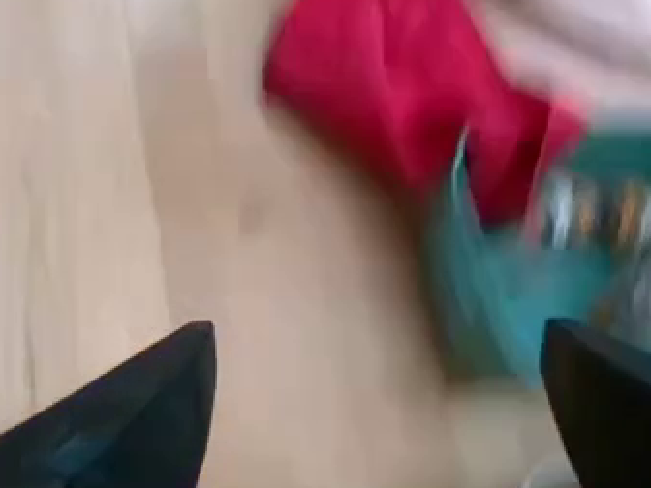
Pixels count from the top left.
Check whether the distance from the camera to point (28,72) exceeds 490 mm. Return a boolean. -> False
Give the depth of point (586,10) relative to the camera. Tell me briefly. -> Maybe 491 mm.
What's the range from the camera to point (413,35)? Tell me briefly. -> Maybe 419 mm.
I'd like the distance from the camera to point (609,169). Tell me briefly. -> 398 mm.
